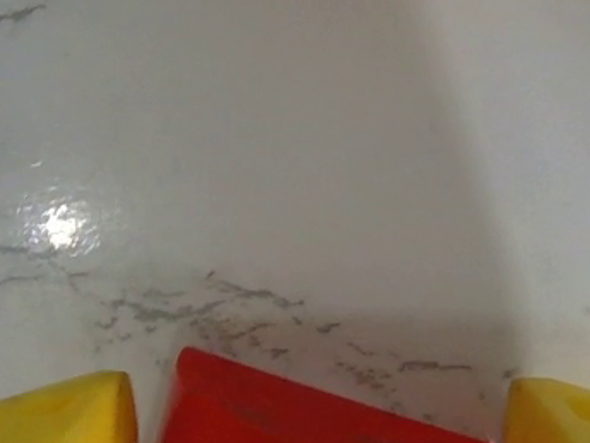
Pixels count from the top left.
Input: How far are the surface at <259, 218> and the surface at <267, 380> from each other?
Output: I'd say 2.3 cm.
Input: How far are the surface at <342, 383> and the surface at <60, 286> from each other?
Output: I'd say 4.6 cm.
Input: How far are the surface at <560, 115> and the surface at <226, 223> from each other?
Output: I'd say 5.0 cm.
Input: How far off is the surface at <226, 223> from whoever took this picture?
Output: Depth: 10.1 cm.
Input: distance camera the surface at <81, 283>
Output: Roughly 10.7 cm.
